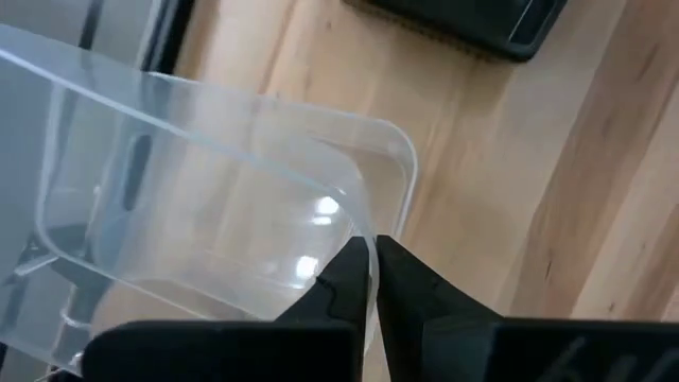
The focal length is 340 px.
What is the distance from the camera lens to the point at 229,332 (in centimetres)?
3.4

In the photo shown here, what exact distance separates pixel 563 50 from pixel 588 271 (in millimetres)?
147

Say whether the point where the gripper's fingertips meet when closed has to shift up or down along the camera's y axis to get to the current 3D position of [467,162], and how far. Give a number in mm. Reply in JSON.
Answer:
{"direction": "up", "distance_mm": 41}

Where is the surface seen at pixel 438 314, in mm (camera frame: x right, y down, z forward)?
(17, 21, 60)

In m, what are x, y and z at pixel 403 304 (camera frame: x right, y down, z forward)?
(0.013, 0.022, 0.069)

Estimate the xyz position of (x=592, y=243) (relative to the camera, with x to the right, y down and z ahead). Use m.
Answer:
(0.164, 0.032, 0.222)

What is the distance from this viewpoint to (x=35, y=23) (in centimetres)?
34.9

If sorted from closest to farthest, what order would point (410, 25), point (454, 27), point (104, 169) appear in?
point (454, 27) → point (410, 25) → point (104, 169)

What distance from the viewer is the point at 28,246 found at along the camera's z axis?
0.980 feet

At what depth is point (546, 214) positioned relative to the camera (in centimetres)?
23.0

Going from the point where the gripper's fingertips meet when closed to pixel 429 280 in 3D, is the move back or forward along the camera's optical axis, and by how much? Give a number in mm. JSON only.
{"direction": "back", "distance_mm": 36}

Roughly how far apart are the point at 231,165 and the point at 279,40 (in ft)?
0.352

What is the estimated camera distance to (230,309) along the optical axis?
0.890 feet

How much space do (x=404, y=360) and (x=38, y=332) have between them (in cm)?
38.7

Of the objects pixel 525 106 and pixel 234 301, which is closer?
pixel 525 106

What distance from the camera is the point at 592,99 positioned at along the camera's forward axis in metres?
0.222

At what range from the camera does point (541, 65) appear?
0.231m

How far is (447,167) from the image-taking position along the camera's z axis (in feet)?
0.809

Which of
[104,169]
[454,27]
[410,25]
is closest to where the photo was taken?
[454,27]

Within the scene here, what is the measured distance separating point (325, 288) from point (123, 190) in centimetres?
28.8

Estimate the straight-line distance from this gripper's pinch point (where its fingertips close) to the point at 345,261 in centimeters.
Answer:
2.7

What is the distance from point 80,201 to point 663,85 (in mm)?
442

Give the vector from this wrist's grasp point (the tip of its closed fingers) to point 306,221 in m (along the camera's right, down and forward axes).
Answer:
(-0.037, 0.001, 0.147)

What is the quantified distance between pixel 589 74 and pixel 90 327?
0.444 m

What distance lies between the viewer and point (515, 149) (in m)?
0.234

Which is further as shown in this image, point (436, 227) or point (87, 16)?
point (87, 16)

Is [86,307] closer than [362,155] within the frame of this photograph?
No
